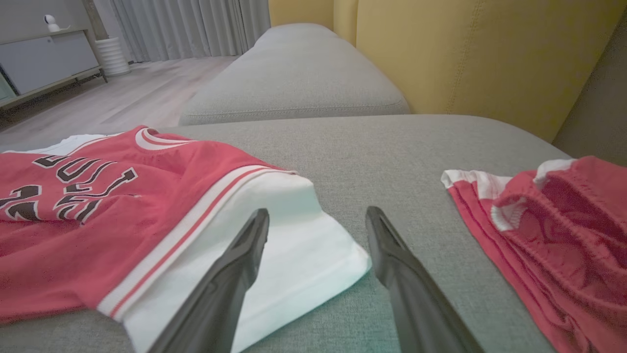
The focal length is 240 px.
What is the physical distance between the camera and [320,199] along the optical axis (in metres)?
0.206

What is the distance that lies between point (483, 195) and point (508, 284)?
0.075m

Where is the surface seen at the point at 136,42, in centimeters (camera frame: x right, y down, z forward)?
(-236.1, -205.4, 310.3)

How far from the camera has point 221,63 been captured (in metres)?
2.779

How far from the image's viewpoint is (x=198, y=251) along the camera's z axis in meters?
0.164

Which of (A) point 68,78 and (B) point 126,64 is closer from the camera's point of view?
(A) point 68,78

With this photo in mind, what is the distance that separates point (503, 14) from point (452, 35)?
84mm

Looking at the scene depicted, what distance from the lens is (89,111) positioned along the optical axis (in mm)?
1673

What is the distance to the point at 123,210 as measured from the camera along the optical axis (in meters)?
0.173

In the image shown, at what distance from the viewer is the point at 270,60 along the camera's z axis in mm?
787

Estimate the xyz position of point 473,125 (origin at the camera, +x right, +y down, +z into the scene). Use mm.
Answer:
(230, -102, 344)

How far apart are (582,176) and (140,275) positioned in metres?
0.300

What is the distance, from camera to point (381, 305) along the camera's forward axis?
0.139 metres

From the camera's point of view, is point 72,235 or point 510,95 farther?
point 510,95

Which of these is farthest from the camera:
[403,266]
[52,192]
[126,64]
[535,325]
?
[126,64]

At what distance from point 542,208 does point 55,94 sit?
11.264ft

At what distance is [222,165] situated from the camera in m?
0.197

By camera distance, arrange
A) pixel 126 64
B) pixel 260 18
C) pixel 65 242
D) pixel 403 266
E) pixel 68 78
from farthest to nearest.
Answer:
pixel 260 18
pixel 126 64
pixel 68 78
pixel 65 242
pixel 403 266

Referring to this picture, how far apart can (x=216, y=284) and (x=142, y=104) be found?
2170 mm

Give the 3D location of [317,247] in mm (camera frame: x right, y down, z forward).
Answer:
(2, 35, 165)

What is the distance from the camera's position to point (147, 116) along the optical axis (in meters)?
1.518

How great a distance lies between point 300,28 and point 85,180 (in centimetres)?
195.1

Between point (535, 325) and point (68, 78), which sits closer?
point (535, 325)
